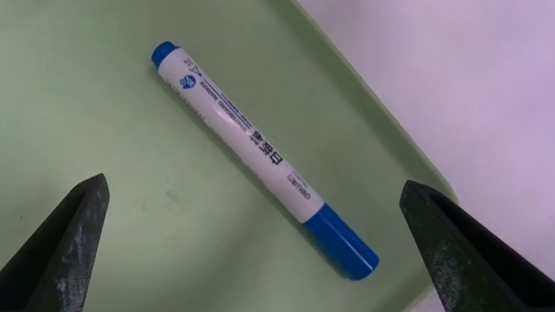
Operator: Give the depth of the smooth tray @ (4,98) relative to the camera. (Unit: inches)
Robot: 7.4 inches.
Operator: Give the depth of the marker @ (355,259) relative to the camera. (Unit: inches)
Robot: 7.3 inches.
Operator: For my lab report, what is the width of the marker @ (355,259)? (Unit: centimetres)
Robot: 1.4 centimetres.
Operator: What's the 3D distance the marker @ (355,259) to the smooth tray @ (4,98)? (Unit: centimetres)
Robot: 18.4 centimetres.
